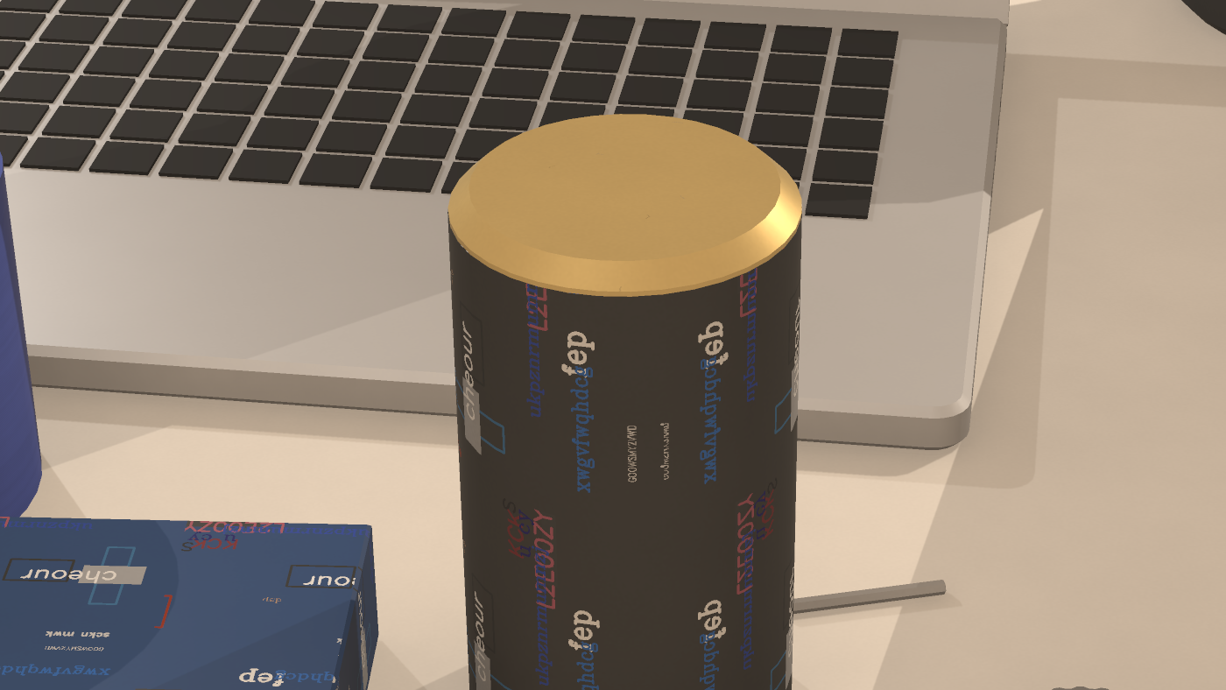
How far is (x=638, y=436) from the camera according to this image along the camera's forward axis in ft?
1.847

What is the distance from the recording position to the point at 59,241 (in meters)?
0.785

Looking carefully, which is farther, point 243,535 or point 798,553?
point 798,553

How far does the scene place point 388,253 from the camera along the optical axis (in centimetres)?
77.7

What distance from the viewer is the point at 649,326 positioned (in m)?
0.551

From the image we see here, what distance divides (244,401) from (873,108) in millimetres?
204

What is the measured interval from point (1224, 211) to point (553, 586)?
30.0 centimetres

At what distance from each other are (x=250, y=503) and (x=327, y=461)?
24 millimetres

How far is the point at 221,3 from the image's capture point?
90.5 centimetres

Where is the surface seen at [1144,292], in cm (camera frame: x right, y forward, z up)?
(13.4, 78.0, 1.3)

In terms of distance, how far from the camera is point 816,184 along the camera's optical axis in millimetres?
804

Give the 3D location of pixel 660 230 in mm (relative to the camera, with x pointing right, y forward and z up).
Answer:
(9, 558, 21)

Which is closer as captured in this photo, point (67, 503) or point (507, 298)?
point (507, 298)

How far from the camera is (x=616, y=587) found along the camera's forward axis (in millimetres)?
580

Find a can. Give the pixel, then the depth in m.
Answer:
(627,407), 0.560 m

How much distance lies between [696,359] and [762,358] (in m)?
0.016

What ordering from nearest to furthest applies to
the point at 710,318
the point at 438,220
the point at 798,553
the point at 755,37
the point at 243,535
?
the point at 710,318 → the point at 243,535 → the point at 798,553 → the point at 438,220 → the point at 755,37

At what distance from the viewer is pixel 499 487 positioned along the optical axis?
1.907 feet
